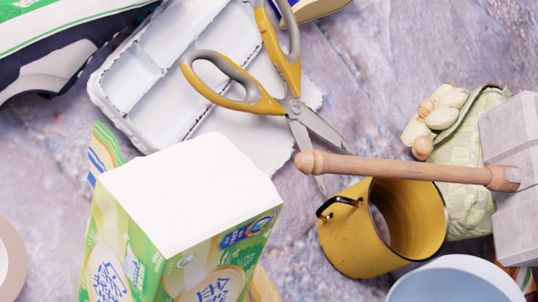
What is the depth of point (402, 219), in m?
0.702
